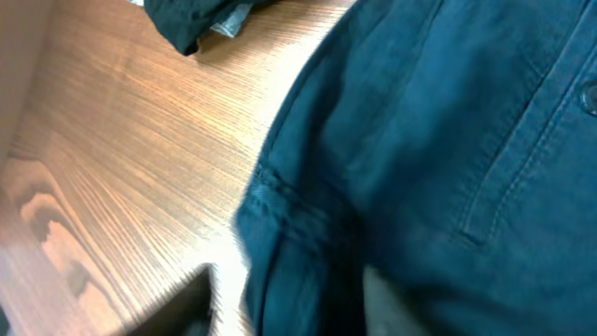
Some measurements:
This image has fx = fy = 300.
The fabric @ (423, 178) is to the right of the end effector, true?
Yes.
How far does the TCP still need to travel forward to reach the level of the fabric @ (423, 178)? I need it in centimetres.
Approximately 9.4 centimetres.
